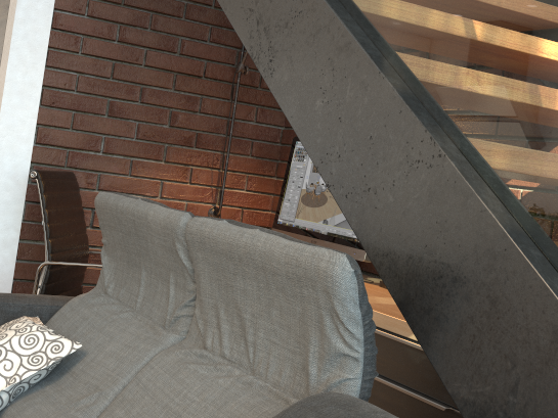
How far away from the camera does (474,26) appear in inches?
62.4

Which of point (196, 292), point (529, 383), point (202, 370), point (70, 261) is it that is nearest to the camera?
point (529, 383)

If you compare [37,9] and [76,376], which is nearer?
[76,376]

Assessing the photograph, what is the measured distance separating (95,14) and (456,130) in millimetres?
2653

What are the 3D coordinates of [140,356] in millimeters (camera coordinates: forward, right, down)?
(2091, -315, 335)

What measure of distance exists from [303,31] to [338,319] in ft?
2.39

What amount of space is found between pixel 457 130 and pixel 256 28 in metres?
0.76

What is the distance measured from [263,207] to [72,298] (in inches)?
72.8

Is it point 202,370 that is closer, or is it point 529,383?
point 529,383

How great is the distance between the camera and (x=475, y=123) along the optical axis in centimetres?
156

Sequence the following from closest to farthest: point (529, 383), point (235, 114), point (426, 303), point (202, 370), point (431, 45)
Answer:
point (529, 383) < point (426, 303) < point (431, 45) < point (202, 370) < point (235, 114)

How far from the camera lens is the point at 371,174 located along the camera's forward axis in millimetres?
1730

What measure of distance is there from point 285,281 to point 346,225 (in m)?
1.90

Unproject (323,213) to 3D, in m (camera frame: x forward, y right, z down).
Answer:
(3.72, 0.18, 0.02)

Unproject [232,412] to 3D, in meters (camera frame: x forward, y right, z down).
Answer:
(1.71, -0.09, 0.37)

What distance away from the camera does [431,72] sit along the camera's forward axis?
1.67m

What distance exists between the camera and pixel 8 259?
3.83 meters

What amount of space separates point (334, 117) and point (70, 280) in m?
2.15

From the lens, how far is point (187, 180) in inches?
166

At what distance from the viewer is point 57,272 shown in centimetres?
352

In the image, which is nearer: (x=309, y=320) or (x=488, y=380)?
(x=488, y=380)

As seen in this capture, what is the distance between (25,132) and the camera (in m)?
3.80

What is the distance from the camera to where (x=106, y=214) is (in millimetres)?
2519
